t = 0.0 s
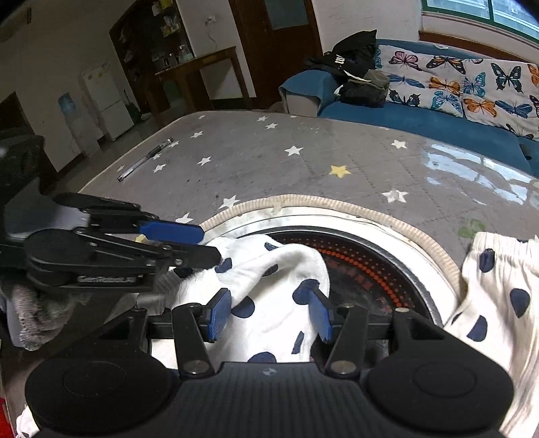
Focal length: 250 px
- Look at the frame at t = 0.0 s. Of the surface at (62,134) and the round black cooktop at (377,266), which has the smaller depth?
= round black cooktop at (377,266)
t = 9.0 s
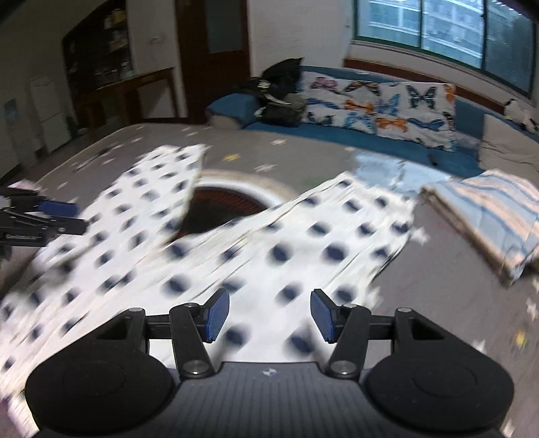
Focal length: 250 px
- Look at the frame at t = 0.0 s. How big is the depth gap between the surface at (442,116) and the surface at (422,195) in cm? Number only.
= 76.1
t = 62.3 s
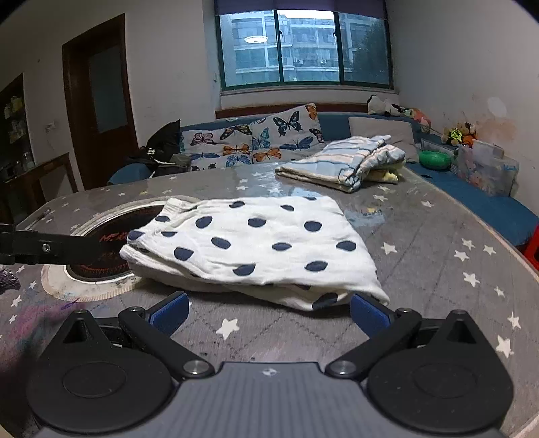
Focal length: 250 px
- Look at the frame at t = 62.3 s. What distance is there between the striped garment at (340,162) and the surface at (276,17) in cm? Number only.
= 283.0
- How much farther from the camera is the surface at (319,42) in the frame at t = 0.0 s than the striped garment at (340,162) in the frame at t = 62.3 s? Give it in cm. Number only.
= 111.5
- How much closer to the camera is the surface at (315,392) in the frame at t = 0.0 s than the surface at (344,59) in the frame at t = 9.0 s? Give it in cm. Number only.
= 165.6
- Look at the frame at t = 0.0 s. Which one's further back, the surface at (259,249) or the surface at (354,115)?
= surface at (354,115)
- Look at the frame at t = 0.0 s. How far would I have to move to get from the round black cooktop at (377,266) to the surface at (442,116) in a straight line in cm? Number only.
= 131.8
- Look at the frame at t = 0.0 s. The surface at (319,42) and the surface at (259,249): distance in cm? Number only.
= 213.0
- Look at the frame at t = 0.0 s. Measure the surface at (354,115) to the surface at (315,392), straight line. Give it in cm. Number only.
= 129.0
